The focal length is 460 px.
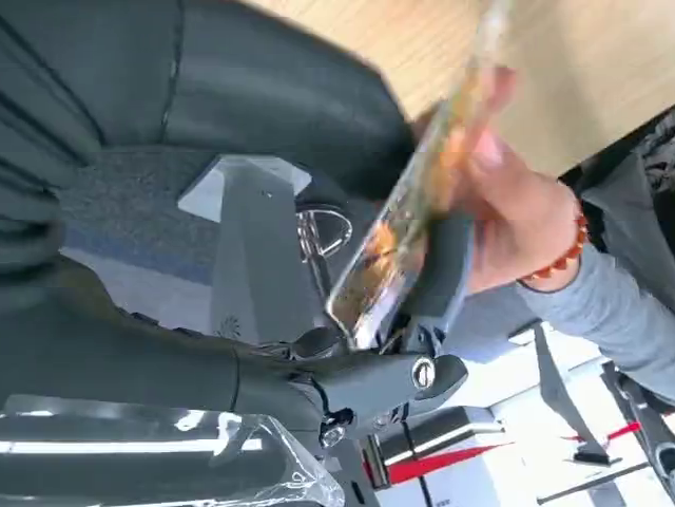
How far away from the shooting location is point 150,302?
1.80 meters

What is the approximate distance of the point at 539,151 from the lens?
45.0cm

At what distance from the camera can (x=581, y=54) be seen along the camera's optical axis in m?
0.36

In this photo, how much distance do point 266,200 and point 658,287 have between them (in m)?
1.01

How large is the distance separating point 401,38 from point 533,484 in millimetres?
4875

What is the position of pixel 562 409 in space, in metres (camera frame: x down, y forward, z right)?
(1.049, 2.937, 1.516)

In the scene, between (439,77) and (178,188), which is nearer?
(439,77)

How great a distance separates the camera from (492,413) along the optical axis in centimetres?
472.0

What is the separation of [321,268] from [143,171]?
1.968ft

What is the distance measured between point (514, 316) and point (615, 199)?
2699 mm

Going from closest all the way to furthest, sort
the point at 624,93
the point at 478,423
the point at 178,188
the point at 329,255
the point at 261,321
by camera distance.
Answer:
the point at 624,93
the point at 261,321
the point at 178,188
the point at 329,255
the point at 478,423

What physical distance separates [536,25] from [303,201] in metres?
1.25

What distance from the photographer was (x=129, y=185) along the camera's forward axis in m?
1.32

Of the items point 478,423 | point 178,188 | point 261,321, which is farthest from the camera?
point 478,423

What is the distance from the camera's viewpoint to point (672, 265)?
1.676 ft

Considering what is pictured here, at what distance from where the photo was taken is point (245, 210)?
4.028 feet

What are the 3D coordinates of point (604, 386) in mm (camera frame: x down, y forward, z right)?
(1284, 4191, 2590)

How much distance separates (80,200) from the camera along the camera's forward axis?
131.4 cm

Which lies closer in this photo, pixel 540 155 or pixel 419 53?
pixel 419 53

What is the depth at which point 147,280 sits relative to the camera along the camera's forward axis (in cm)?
168.5

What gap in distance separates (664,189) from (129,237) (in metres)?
1.42

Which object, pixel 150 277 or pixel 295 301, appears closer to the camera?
pixel 295 301

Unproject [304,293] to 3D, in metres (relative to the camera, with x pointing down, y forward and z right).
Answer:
(0.102, 1.190, -0.083)
